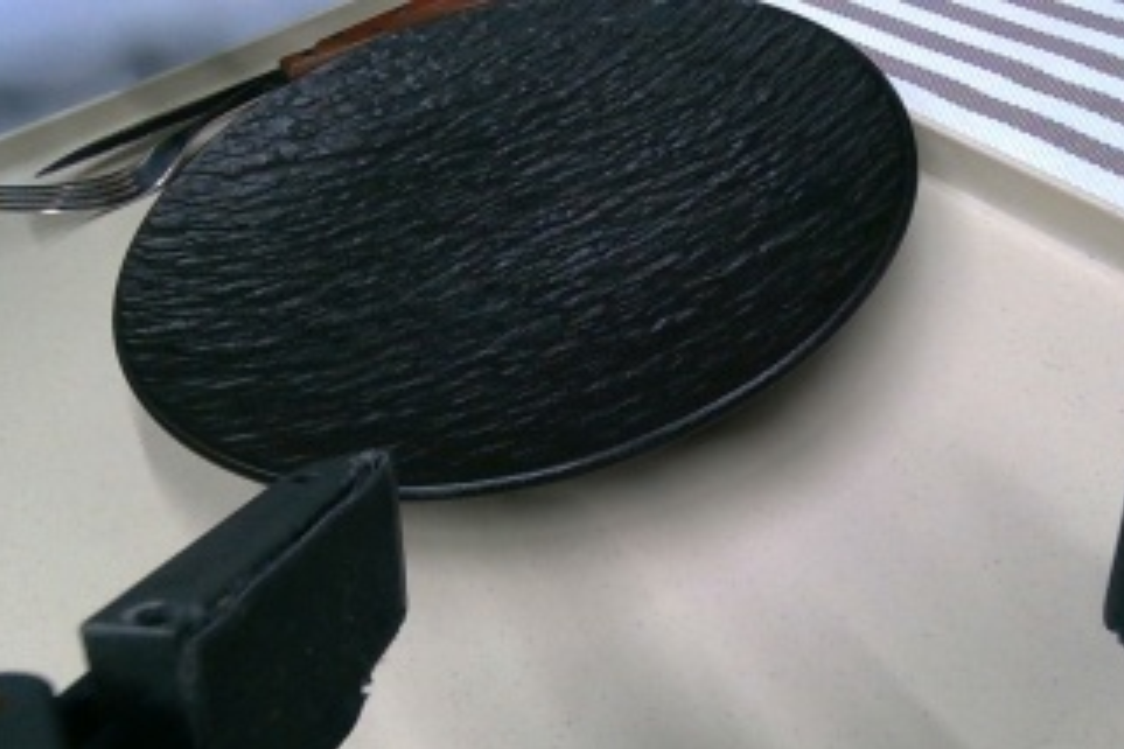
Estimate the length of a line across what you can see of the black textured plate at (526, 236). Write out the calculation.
True size ≈ 20.2 cm
Opposite edges: (124, 370), (904, 119)
Size in the image = √((904 − 124)² + (370 − 119)²) = 819 px
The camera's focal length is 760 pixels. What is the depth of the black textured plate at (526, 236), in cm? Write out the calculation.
Depth = focal length × true size / size in the image = 760 × 20.2 / 819 = 18.7 cm
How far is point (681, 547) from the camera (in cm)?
15.4
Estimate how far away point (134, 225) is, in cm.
24.9
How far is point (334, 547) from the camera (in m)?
0.07
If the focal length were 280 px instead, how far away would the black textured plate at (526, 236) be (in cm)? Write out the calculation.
Depth = focal length × true size / size in the image = 280 × 20.2 / 819 = 6.9 cm
